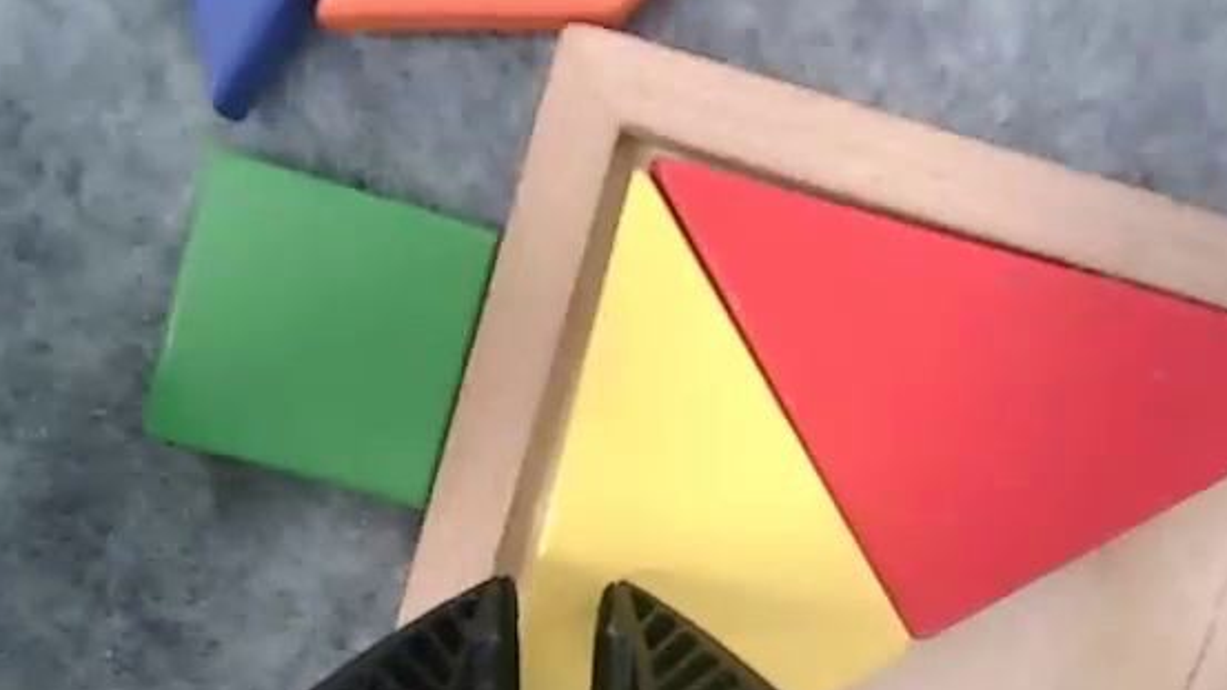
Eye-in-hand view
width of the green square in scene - 4 centimeters.
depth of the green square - 12 centimeters.
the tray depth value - 12 centimeters.
